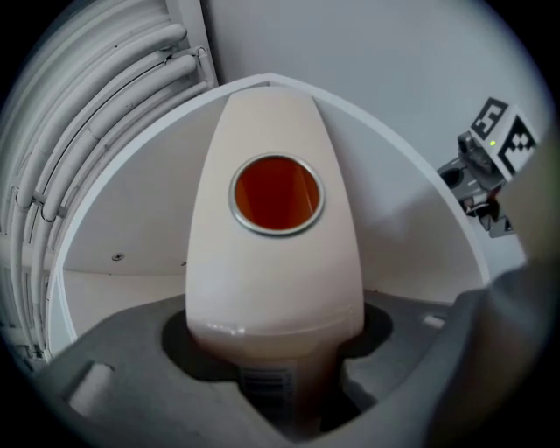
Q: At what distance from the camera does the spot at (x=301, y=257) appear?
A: about 6.1 cm
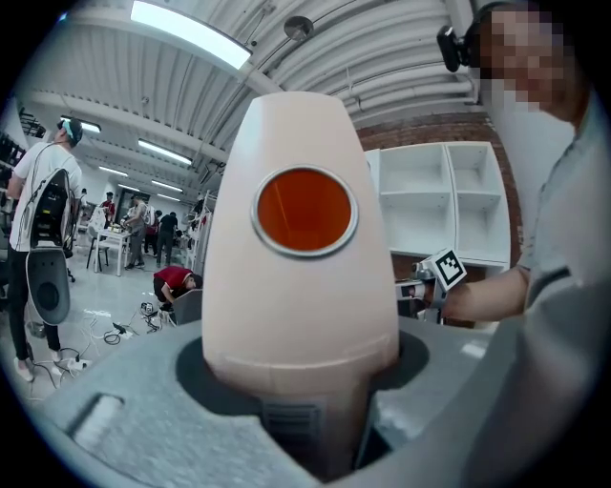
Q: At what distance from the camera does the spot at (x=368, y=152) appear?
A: about 81.5 cm
